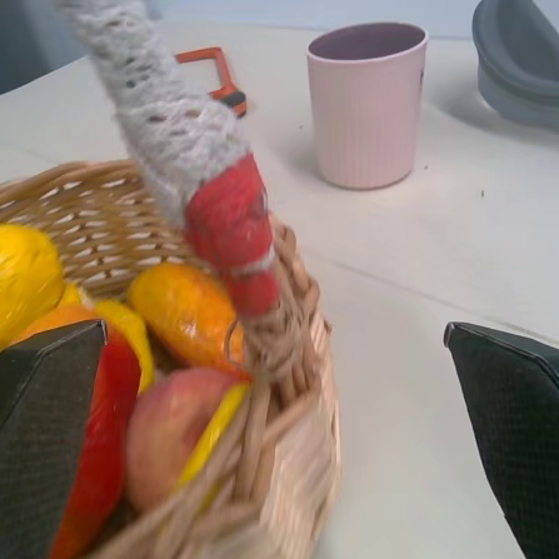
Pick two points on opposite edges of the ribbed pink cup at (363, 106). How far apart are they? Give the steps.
Physical size ≈ 7.1 cm
Edge pixels: (312, 106), (419, 106)
Size in the image = 419 - 312 = 107 px
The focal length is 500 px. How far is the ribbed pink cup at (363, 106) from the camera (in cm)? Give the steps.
Depth = focal length · physical size / size in the image = 500 · 7.1 / 107 = 33.2 cm
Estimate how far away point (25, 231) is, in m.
0.219
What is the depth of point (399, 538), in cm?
17.9
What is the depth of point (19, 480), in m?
0.064
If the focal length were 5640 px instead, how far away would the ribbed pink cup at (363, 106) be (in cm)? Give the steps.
Depth = focal length · physical size / size in the image = 5640 · 7.1 / 107 = 374.2 cm
